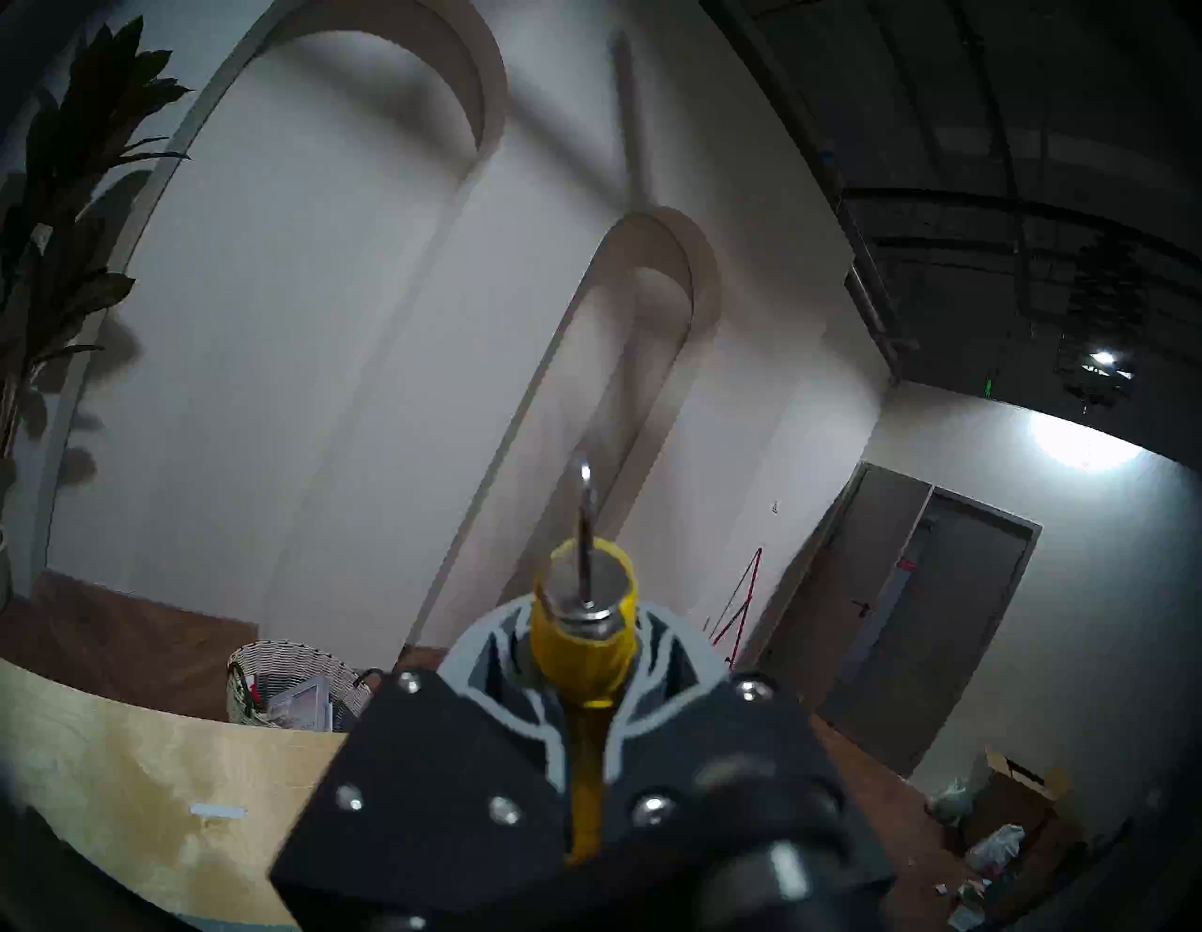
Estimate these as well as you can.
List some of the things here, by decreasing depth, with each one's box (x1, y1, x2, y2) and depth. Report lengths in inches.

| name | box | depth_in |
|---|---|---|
| gray door | [762, 466, 932, 709] | 146.6 |
| gray door | [820, 492, 1032, 776] | 124.0 |
| white plastic bag | [927, 778, 973, 825] | 91.8 |
| woven basket | [227, 640, 372, 732] | 42.3 |

